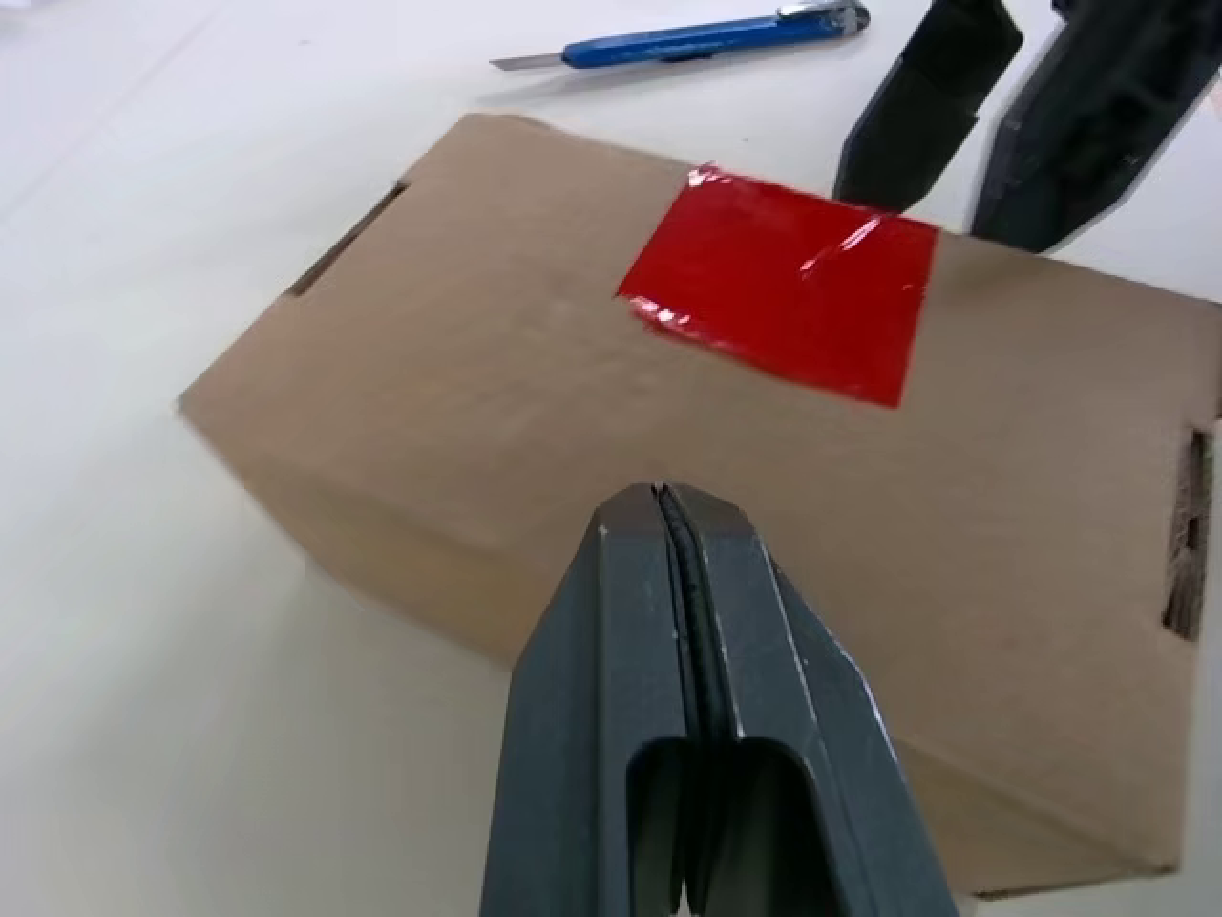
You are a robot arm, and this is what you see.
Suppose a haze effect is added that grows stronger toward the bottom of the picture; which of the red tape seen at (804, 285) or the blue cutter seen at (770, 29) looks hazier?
the red tape

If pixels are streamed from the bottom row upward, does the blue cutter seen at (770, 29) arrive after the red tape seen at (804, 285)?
yes

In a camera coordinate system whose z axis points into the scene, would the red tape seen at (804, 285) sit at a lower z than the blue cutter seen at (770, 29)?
yes

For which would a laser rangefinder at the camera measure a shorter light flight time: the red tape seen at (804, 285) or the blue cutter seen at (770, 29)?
the red tape

